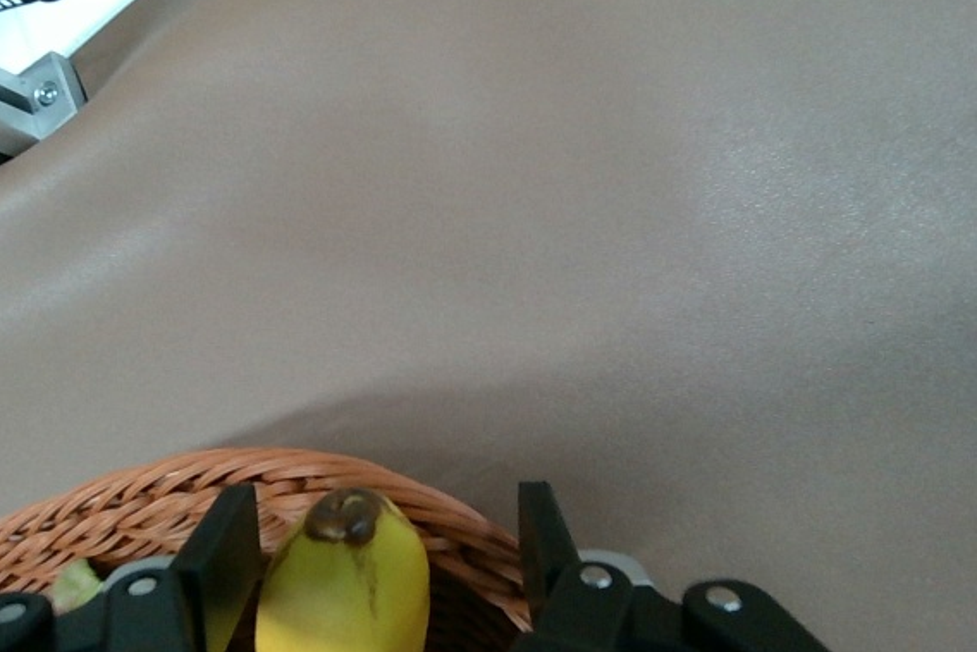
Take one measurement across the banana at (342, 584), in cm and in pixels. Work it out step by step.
Physical span ≈ 3.3 cm
Opposite edges: (264, 584), (429, 584)
Span in pixels = 429 - 264 = 165 px
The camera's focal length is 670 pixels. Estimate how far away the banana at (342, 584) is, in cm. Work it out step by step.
Distance from the camera = focal length · physical span / span in pixels = 670 · 3.3 / 165 = 13.4 cm
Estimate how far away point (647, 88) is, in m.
0.232
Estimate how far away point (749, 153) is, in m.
0.219
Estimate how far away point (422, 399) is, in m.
0.238
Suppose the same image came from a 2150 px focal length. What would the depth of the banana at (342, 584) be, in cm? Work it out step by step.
Distance from the camera = focal length · physical span / span in pixels = 2150 · 3.3 / 165 = 43.0 cm
